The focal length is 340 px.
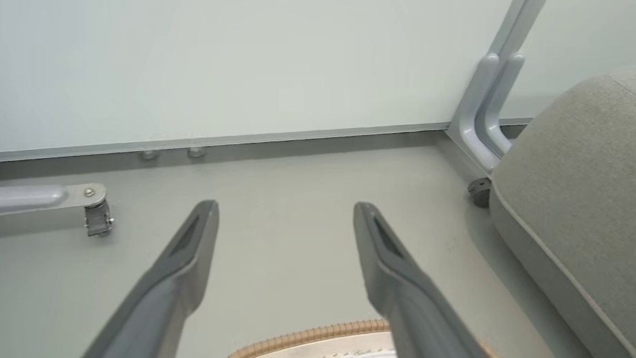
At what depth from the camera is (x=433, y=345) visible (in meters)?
0.067

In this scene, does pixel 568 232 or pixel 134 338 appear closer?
pixel 134 338

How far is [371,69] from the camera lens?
0.638m

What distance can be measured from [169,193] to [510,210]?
577 millimetres

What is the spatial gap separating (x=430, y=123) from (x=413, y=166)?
0.099m

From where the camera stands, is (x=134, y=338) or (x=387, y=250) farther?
(x=387, y=250)

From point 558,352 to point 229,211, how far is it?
21.91 inches

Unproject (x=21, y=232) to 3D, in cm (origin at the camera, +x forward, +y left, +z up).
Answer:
(49.4, 48.7, -8.6)

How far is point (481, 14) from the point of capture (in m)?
0.637

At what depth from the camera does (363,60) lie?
2.036 feet

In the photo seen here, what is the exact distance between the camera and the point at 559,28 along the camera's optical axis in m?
0.723

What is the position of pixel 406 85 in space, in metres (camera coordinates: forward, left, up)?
(0.688, -0.168, 0.180)

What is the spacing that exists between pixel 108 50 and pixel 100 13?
0.051 meters

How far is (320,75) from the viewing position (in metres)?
0.611

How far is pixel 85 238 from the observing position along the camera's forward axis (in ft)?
1.675

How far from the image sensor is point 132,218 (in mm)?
556

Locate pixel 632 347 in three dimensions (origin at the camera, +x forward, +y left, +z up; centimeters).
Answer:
(41.1, -36.6, -19.6)

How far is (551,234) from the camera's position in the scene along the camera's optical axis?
0.499m

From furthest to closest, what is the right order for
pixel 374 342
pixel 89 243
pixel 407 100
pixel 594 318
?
1. pixel 407 100
2. pixel 89 243
3. pixel 594 318
4. pixel 374 342

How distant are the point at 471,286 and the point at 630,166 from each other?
27.3cm

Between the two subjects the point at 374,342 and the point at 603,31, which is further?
the point at 603,31

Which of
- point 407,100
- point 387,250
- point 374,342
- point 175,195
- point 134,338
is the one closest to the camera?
point 134,338

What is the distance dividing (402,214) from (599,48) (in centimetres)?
57.9
